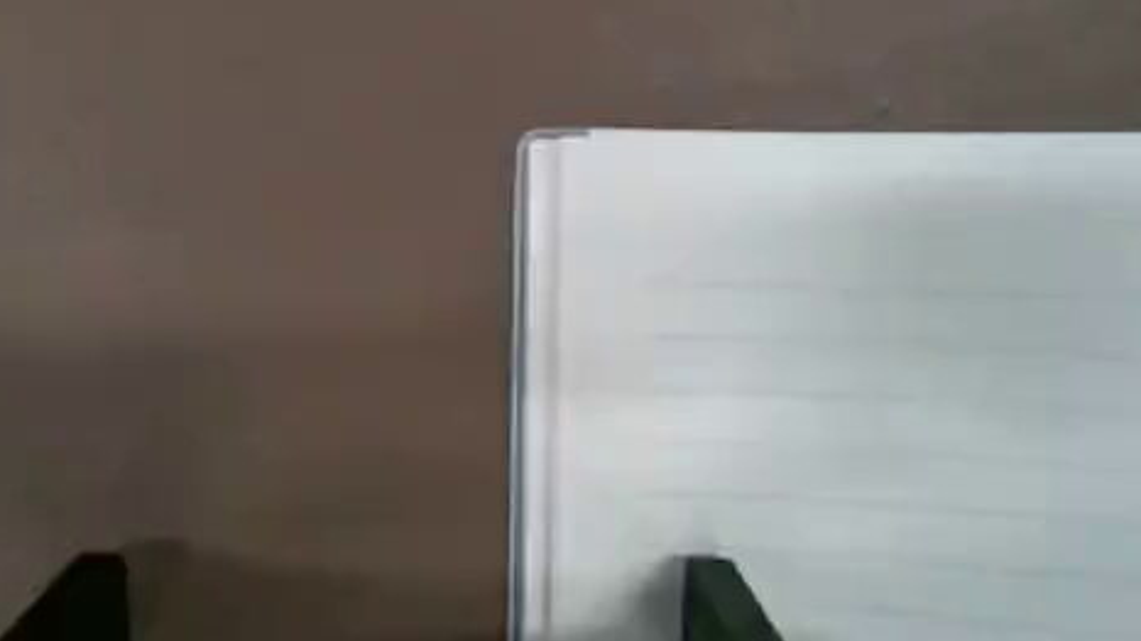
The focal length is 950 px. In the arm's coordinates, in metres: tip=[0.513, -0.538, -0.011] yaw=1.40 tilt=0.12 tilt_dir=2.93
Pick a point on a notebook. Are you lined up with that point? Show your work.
Notebook: pixel (916, 377)
Spot straight below the gripper: (411, 570)
Error right in the picture ≈ 0.078 m
Error up in the picture ≈ 0.032 m
Picture right, in the arm's axes = (cos(yaw), sin(yaw)) = (cos(1.40), sin(1.40)) = (0.170, 0.985)
Picture up, in the arm's axes = (-sin(yaw), cos(yaw)) = (-0.985, 0.170)
Move = error right × picture right + error up × picture up = 0.078 × (0.170, 0.985) + 0.032 × (-0.985, 0.170) = (-0.018, 0.082) m
Goal = tip + move = (0.513, -0.538) + (-0.018, 0.082) = (0.495, -0.456) m
Distance to move = √((-0.018)² + 0.082²) = 0.084 m
Lined up (within 0.02 m)? 0.084 ≥ 0.02, so no
